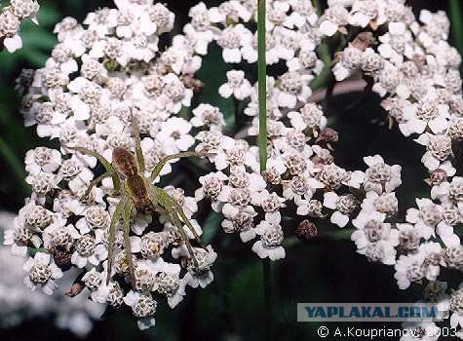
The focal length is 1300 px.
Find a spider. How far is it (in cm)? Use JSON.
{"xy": [138, 195], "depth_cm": 19.3}
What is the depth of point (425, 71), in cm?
21.6
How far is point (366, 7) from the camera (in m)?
0.21
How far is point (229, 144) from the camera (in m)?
0.20
